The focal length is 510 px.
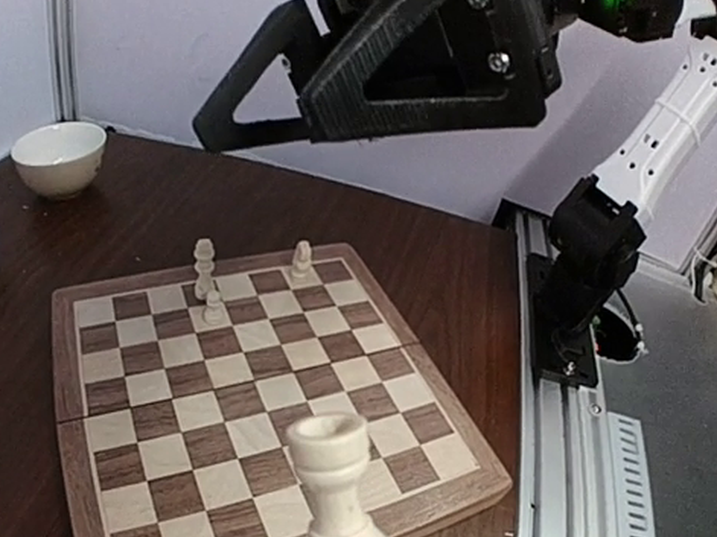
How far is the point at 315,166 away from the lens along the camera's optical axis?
0.731 m

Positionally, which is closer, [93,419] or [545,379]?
[93,419]

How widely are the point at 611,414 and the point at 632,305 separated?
0.202 m

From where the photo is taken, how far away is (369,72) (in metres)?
0.132

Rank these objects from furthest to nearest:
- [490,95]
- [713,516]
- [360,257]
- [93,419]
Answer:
[360,257] → [713,516] → [93,419] → [490,95]

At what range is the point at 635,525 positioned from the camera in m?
0.332

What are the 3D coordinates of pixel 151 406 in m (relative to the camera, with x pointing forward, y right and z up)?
(0.322, -0.142, -0.093)

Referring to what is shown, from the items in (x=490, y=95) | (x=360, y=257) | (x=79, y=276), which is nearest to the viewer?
(x=490, y=95)

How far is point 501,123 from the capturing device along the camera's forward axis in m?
0.156

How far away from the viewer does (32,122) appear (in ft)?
2.206

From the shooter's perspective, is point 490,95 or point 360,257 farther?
point 360,257

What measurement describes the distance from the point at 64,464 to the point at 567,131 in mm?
652

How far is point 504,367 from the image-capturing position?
451 mm

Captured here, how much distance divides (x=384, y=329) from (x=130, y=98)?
583 millimetres

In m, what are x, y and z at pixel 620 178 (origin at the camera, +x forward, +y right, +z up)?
(0.410, 0.231, 0.084)

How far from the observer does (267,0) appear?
60.6 centimetres

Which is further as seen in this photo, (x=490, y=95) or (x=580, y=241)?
(x=580, y=241)

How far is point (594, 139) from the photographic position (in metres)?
0.614

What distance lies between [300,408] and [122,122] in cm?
63.2

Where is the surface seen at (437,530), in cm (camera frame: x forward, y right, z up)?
(31.1, 5.5, -17.5)

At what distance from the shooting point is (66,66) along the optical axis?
0.691 metres

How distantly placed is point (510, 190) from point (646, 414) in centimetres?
36.1

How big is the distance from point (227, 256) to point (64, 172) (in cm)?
21.2
